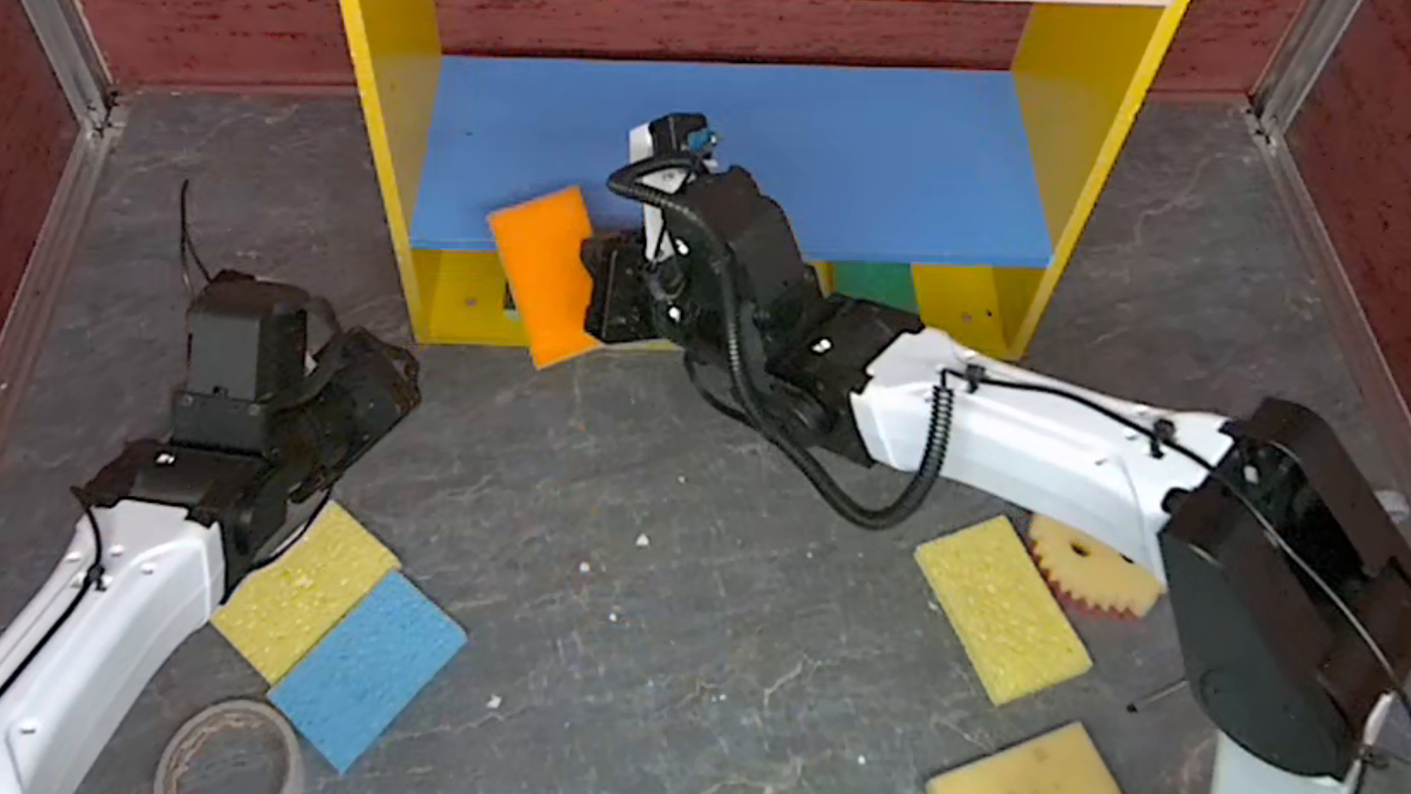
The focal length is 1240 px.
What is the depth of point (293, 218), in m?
1.14
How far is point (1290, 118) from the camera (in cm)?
126.8
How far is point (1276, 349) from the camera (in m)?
1.06
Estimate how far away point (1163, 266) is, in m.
1.12
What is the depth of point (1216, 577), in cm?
48.8
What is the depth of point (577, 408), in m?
1.01
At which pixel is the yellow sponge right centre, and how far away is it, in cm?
(987, 587), 90.3 cm
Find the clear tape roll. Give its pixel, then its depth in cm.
(233, 770), 82.9 cm
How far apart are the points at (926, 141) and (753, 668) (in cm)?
43.0
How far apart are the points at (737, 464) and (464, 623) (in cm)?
24.4
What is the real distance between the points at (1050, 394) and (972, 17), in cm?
70.2
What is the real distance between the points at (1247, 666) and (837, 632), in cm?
42.2
